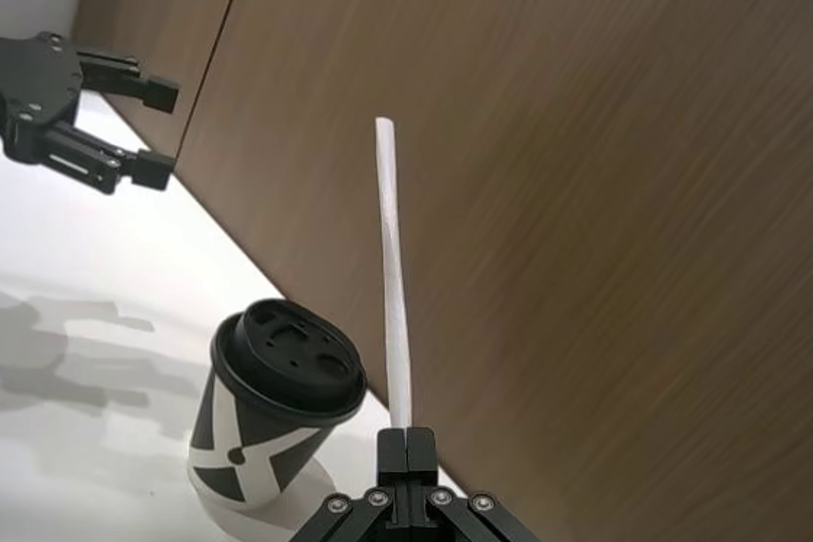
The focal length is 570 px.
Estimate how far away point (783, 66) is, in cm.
30.9
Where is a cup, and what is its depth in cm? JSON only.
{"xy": [286, 381], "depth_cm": 28.6}
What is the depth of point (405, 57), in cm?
47.0
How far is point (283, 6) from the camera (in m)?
0.563
